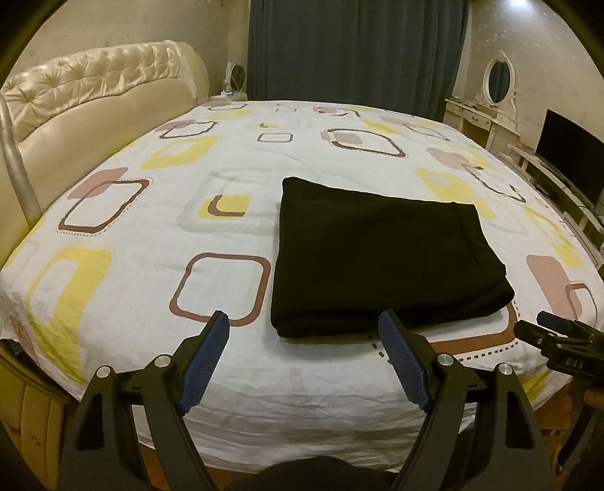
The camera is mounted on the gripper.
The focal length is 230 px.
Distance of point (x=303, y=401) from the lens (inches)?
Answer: 6.5 inches
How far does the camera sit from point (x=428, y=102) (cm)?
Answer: 233.4 centimeters
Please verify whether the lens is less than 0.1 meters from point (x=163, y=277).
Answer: nope
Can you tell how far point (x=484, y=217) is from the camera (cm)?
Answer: 39.7 centimeters
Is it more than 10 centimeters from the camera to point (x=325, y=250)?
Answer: yep
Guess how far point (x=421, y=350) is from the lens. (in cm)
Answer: 7.6 centimeters
